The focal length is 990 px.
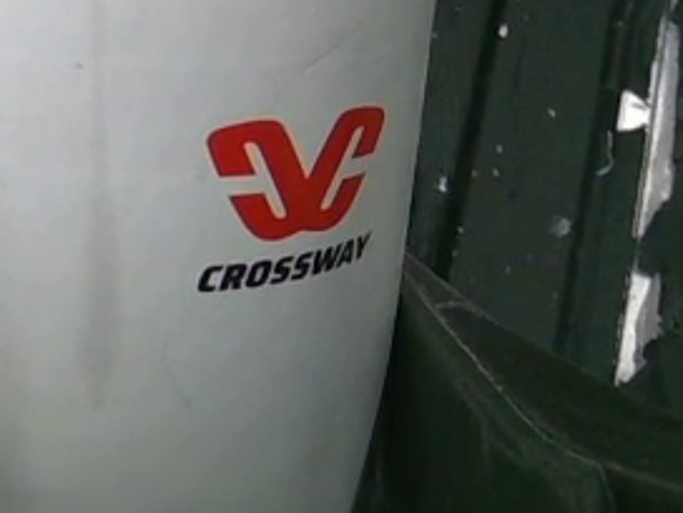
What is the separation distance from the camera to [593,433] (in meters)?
0.09

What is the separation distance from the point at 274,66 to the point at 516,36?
0.31 m

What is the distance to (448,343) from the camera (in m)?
0.11

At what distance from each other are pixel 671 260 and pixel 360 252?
28.1 cm

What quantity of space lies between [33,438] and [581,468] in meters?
0.05

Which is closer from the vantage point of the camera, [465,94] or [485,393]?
[485,393]

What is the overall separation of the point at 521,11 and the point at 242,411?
318 millimetres

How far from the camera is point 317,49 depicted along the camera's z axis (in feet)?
0.29

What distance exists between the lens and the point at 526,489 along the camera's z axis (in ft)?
0.27

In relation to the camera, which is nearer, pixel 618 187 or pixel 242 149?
pixel 242 149

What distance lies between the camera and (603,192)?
368 millimetres

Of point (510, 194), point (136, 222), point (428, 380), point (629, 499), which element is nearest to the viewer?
point (629, 499)

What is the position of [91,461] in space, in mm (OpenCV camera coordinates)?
(-24, 20, 95)

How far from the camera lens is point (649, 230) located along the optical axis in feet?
1.19

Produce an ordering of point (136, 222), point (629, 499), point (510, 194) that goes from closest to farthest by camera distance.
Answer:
point (629, 499) → point (136, 222) → point (510, 194)

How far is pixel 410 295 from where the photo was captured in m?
0.12

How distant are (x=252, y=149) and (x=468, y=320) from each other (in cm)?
3.9

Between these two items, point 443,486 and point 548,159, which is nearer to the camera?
point 443,486

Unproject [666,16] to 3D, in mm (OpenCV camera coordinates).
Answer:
(122, -91, 384)

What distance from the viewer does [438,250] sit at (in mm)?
361

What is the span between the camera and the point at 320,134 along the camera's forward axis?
9.1 centimetres

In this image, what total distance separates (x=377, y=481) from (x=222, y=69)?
66 mm

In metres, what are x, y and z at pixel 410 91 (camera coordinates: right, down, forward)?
(0.007, -0.017, 0.102)
